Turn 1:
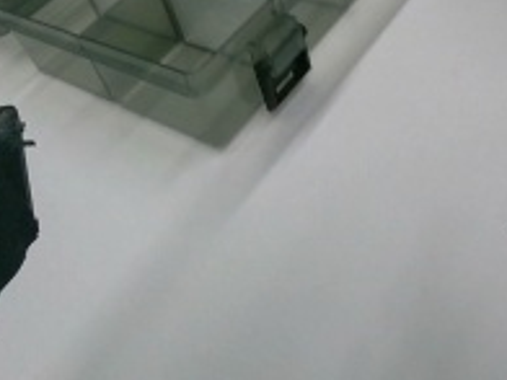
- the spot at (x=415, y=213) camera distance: 7.4 in
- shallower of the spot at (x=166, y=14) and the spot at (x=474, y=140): the spot at (x=474, y=140)
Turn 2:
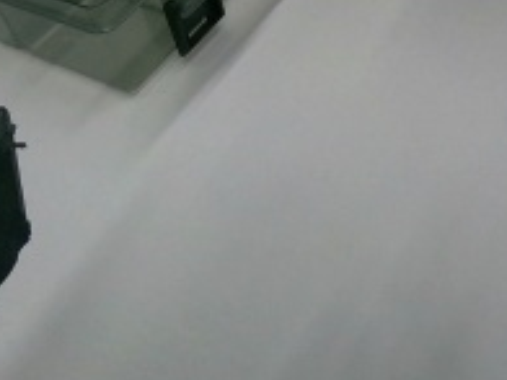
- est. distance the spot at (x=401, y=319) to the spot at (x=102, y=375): 3.2 in
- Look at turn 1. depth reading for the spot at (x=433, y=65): 8.9 in
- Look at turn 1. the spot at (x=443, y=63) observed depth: 8.9 in
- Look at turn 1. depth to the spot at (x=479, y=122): 8.0 in
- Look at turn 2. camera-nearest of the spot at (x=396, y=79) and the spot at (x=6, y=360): the spot at (x=6, y=360)
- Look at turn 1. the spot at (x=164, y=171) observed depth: 8.7 in
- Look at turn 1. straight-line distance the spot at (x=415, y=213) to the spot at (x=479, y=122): 1.8 in
